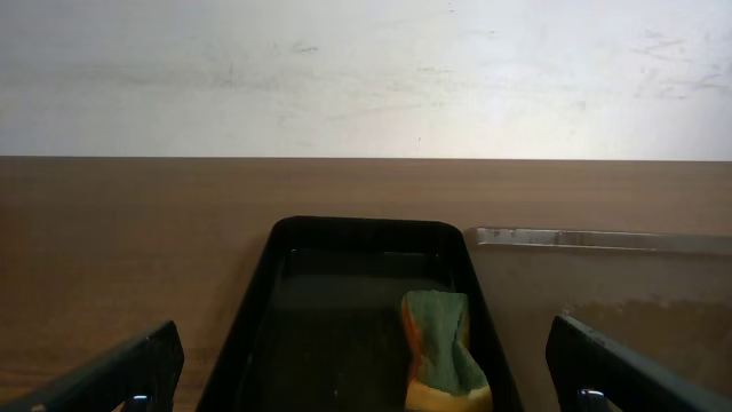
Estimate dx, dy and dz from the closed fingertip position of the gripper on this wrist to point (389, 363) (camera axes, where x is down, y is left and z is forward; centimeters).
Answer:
(8.6, -1.8, 18.9)

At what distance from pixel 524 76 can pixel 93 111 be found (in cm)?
68.0

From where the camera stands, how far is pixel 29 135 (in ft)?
1.921

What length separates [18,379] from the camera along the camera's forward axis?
26.3 cm

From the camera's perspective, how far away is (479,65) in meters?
0.576

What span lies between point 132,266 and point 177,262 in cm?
4.4

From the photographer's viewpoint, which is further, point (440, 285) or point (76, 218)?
point (76, 218)

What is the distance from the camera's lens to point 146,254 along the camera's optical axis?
391 millimetres

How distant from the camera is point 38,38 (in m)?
0.523

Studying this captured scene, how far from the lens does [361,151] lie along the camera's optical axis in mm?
635

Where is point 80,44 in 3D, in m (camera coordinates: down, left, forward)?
(-0.235, 0.413, 0.530)

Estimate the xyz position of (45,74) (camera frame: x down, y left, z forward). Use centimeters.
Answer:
(-19.7, 47.9, 54.6)

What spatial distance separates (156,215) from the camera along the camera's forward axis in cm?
45.7

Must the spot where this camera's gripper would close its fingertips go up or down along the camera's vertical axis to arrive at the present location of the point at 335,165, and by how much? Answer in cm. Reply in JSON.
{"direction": "up", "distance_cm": 10.2}

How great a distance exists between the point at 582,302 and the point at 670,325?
7.2cm

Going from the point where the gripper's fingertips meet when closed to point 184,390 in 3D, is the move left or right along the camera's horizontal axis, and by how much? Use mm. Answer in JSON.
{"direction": "left", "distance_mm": 128}

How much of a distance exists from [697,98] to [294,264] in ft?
2.354

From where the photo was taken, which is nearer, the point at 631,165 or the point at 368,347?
the point at 368,347

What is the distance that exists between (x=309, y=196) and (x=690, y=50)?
639mm

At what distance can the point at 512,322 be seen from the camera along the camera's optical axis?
1.068ft

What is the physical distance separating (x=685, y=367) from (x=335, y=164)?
0.486m

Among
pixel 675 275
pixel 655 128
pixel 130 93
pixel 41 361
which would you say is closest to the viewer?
pixel 41 361

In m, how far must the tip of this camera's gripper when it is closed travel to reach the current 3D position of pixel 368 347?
0.216

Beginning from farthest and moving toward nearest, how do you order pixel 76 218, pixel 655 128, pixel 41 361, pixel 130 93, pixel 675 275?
pixel 655 128 → pixel 130 93 → pixel 76 218 → pixel 675 275 → pixel 41 361

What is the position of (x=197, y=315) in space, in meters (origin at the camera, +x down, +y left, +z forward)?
(0.094, 0.148, 0.321)

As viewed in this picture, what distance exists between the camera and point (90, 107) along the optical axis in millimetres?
571
